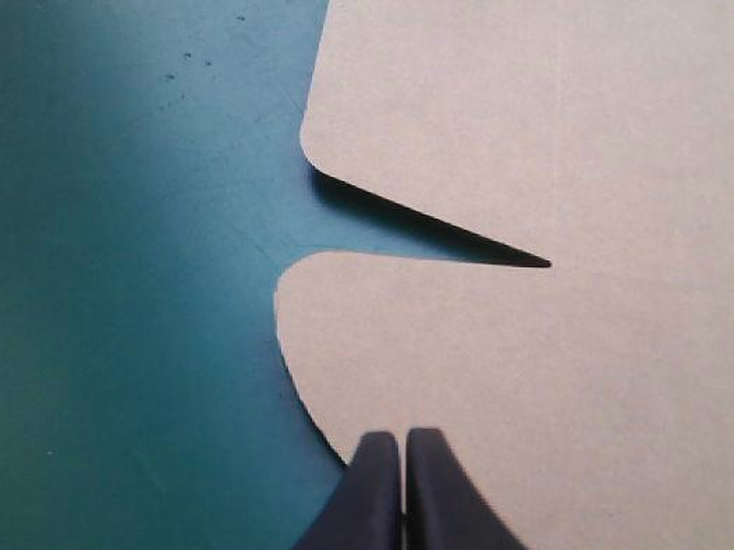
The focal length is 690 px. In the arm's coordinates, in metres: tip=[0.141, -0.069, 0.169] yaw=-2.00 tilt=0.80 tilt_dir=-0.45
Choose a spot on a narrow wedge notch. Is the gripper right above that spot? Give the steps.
Narrow wedge notch: pixel (444, 231)
Where the gripper would land: (400, 541)
Offset right in the image ≈ 0.019 m
Offset up in the image ≈ 0.108 m
Image right, in the arm's axes = (cos(yaw), sin(yaw)) = (cos(-2.00), sin(-2.00)) = (-0.416, -0.909)
Image up, in the arm's axes = (-sin(yaw), cos(yaw)) = (0.909, -0.416)
Move = offset right · image right + offset up · image up = 0.019 · (-0.416, -0.909) + 0.108 · (0.909, -0.416) = (0.090, -0.062) m
New position = tip + move = (0.141, -0.069) + (0.090, -0.062) = (0.231, -0.131) m
Distance to move = √(0.090² + (-0.062)²) = 0.109 m
Lined up (within 0.02 m)? 0.109 ≥ 0.02, so no
